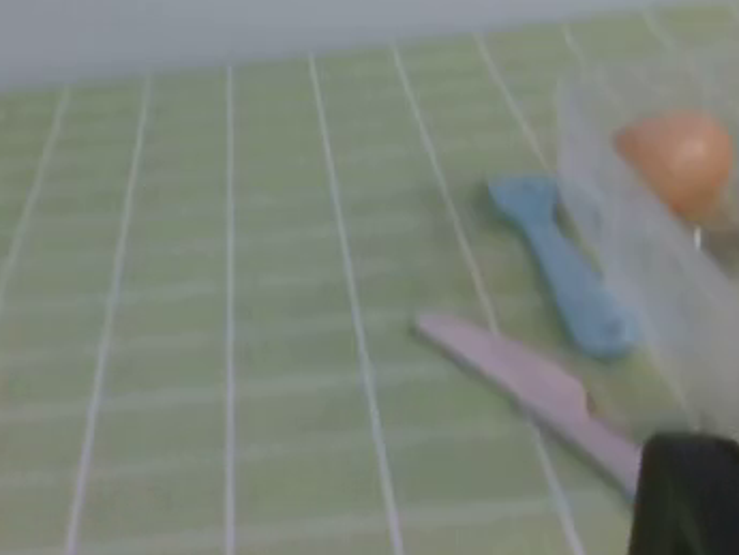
Comparing how far the box at pixel column 645, row 260 and the point at column 22, row 279 are from the camera, the nearer is the box at pixel column 645, row 260.
The z-distance from the camera to the point at column 667, row 178 is 50 centimeters.
From where the picture was taken, the point at column 243, row 476 is about 41 centimeters away.
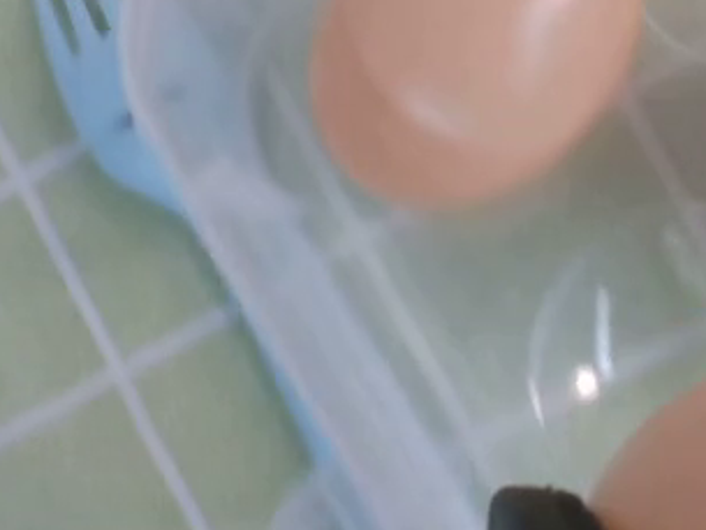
Comparing how far the point at column 427, row 174 and the point at column 84, row 464 are from the camera, the nearer is the point at column 427, row 174.
The z-distance from the camera to the point at column 237, row 153 is 24 centimeters.
From where the picture was taken, the point at column 45, row 68 is about 26 centimeters away.
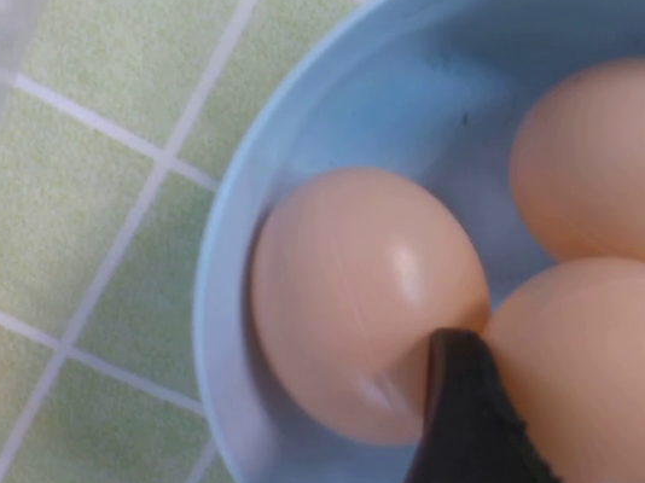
Comparing how far the point at column 395, row 93 and the egg at pixel column 369, row 296 are from the camera, the nearer is the egg at pixel column 369, row 296.
The z-distance from the camera to the point at column 570, row 417 is 10 centimeters.
From where the picture was taken, the satin blue bowl at pixel column 240, row 238 is about 12 centimeters away.
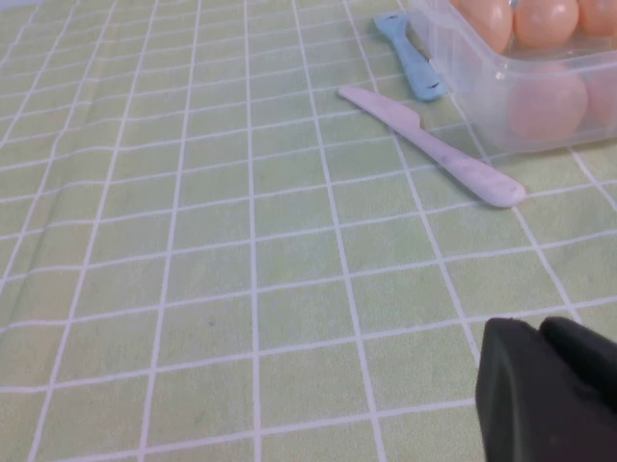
Comparing how far the blue utensil at pixel column 411, row 56 and the point at column 539, row 405 are from the camera, the nearer is the point at column 539, row 405.
The z-distance from the camera to the point at column 61, row 357 is 29 centimeters.
From where the picture was taken, the point at column 417, row 339 is about 27 centimeters away.
